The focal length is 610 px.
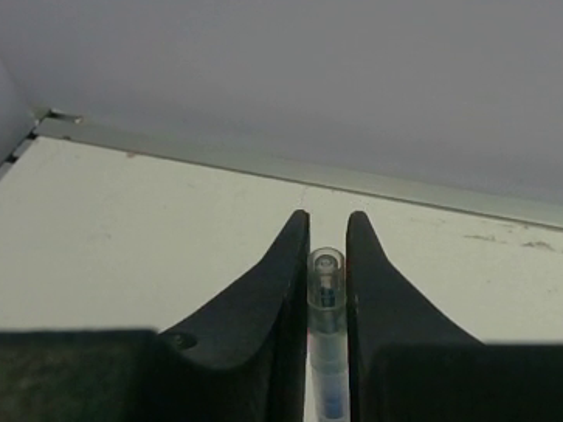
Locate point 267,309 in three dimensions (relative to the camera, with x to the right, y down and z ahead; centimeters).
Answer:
(-0.2, 1.5, 9.4)

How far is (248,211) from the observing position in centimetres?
46.3

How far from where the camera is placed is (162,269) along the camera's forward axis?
440mm

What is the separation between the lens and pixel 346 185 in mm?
472

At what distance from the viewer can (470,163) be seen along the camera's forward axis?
43.6cm

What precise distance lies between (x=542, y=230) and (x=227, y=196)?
0.24 m

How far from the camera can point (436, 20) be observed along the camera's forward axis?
35.5cm

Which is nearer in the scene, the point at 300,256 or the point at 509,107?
the point at 300,256

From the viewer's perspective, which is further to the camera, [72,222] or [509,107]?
[72,222]

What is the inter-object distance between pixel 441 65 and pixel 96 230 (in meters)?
0.28

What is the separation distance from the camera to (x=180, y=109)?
0.51 m

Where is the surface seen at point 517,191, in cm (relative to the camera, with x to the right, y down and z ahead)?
(17.8, -1.4, 44.1)

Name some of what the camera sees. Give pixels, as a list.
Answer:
- thin clear pen (329, 317)

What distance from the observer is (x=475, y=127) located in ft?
1.34

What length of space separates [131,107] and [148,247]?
0.14m

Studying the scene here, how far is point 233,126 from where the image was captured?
0.50m

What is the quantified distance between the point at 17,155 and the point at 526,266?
0.43 meters

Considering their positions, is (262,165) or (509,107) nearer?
(509,107)
